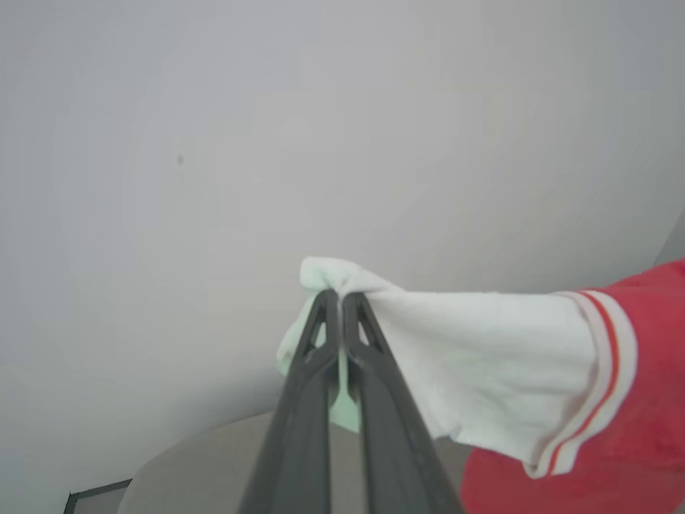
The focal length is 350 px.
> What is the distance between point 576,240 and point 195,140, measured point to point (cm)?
57.1 cm
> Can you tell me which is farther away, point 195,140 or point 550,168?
point 550,168
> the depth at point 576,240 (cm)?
55.8 cm
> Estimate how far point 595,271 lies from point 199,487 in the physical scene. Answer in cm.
70.8 cm
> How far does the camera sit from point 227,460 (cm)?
44.7 cm
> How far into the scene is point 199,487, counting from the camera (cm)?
42.5 cm
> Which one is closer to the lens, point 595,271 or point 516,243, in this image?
point 516,243
